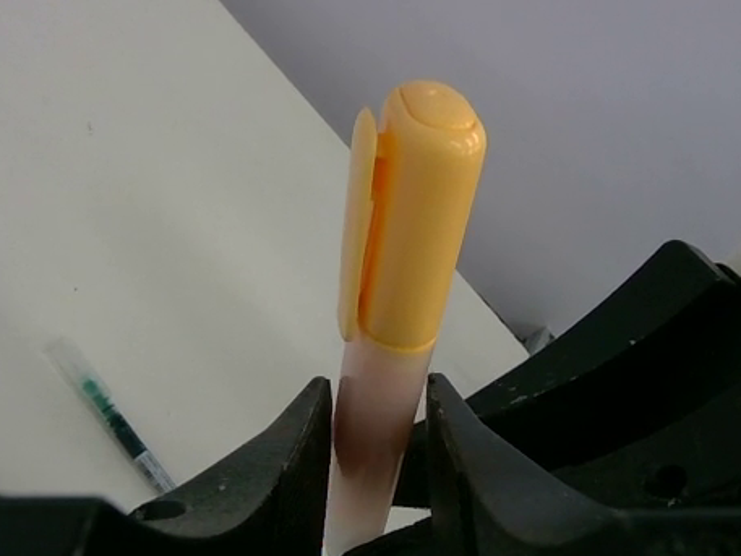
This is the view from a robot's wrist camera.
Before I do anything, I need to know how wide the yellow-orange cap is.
Roughly 19 millimetres
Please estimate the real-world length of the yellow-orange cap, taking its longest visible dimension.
Roughly 44 millimetres
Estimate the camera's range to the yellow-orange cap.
Roughly 92 millimetres
